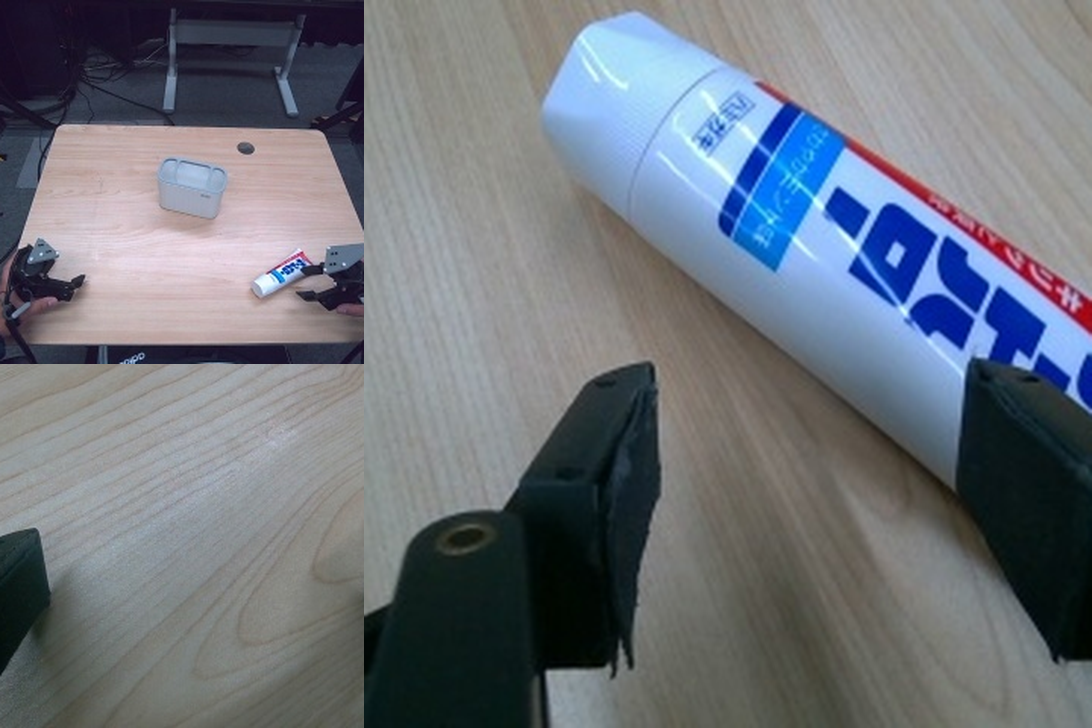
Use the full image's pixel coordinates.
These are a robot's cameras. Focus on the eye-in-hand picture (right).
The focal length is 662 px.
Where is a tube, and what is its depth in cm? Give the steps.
Location: (844, 247)
Endpoints: (825, 383), (941, 198)
Apparent size = √((941 - 825)² + (383 - 198)²) = 218 px
Real size ≈ 4.2 cm
Depth = focal length · real size / apparent size = 662 · 4.2 / 218 = 12.8 cm
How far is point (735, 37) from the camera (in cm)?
17.9
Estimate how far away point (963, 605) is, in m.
0.131
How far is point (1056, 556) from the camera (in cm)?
7.4
